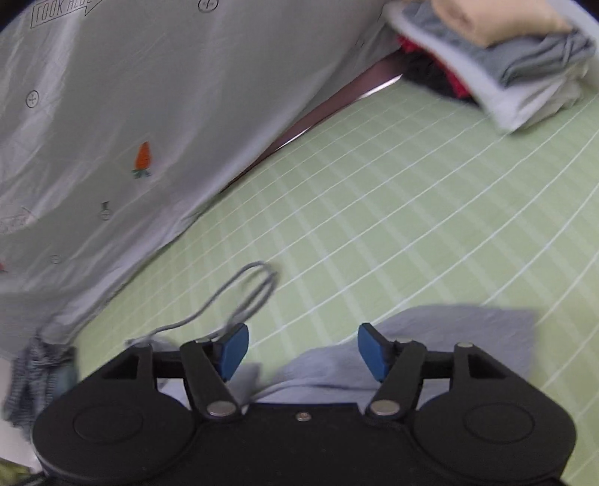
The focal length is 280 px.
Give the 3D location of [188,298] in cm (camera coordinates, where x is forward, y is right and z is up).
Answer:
(38.1, -17.2, -5.8)

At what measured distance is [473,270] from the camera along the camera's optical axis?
217mm

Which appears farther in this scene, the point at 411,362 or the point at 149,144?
the point at 149,144

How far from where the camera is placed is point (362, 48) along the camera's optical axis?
0.40 m

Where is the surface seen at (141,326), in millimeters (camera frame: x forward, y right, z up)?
(409, -281, -116)

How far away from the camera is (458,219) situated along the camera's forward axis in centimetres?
24.8

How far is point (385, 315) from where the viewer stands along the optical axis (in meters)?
0.24

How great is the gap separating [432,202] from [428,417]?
0.27 meters

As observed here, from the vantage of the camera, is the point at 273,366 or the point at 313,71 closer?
the point at 273,366

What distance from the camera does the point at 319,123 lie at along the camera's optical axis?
0.46m

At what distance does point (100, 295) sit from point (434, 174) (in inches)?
27.20

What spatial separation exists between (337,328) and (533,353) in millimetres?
180

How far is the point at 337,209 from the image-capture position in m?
0.33

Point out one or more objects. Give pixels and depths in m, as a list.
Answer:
- hoodie [449,336]: 0.187 m

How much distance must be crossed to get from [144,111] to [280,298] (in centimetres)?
34.9

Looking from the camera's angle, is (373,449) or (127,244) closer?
(373,449)

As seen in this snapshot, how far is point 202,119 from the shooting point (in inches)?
15.19

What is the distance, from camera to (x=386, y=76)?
1.440 ft
